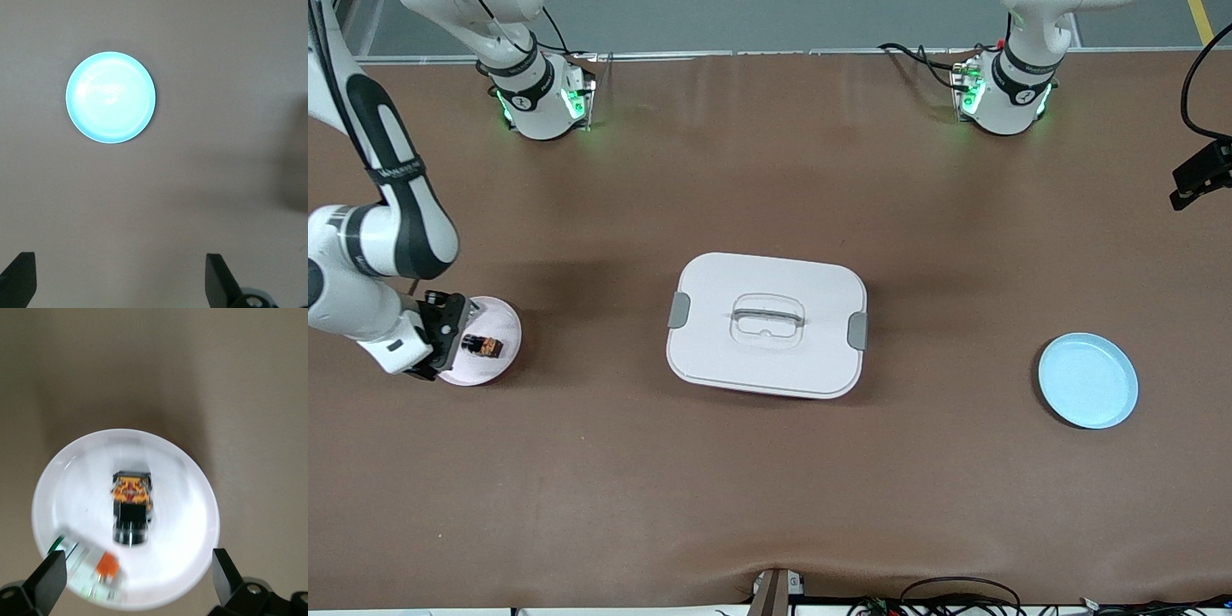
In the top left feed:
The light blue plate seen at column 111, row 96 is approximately 18.6cm in width.
